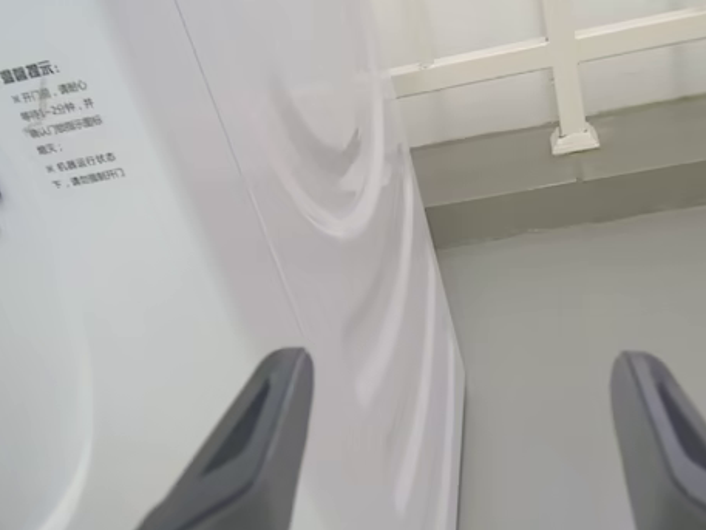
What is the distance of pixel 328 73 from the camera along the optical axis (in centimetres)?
50.6

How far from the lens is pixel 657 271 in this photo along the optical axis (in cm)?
95.1

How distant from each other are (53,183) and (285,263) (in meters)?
0.11

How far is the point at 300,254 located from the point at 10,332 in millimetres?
139

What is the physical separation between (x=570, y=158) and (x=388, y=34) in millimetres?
347

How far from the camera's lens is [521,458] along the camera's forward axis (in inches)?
28.96

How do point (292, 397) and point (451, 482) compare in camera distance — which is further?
point (451, 482)

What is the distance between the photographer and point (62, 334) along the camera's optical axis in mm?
353

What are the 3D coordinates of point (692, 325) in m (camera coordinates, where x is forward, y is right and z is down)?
(0.834, 0.390, 0.068)

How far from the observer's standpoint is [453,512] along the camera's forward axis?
2.200 ft

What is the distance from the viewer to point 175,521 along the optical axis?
81 mm

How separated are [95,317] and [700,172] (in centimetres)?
94.6

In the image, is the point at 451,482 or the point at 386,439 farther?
the point at 451,482

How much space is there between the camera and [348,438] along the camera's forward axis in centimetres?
41.7

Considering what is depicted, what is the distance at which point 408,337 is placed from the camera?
0.61 meters

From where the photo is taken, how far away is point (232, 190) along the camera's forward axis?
0.33 meters

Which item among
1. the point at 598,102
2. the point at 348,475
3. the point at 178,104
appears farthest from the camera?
the point at 598,102

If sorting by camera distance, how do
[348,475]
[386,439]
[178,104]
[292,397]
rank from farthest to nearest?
1. [386,439]
2. [348,475]
3. [178,104]
4. [292,397]

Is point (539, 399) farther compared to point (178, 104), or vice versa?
point (539, 399)

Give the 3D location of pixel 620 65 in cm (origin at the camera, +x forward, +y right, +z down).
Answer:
(124.0, 44.3, -33.2)

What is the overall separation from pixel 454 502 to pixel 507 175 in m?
0.62

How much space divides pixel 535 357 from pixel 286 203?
0.56 meters

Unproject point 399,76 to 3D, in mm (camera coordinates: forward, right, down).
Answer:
(1193, 73, -291)
